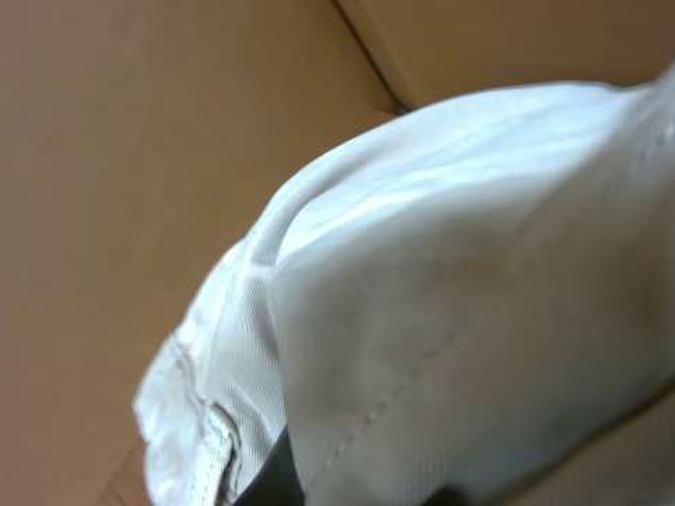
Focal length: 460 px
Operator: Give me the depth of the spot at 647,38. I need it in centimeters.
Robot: 25.6cm.
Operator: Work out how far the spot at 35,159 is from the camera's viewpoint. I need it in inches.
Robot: 13.9in.
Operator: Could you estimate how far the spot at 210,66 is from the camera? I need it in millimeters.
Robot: 409mm.
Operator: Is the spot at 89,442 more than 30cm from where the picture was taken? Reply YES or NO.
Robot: YES.
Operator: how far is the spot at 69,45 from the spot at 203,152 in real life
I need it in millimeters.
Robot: 132mm.
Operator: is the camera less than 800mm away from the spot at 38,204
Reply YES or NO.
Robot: YES.
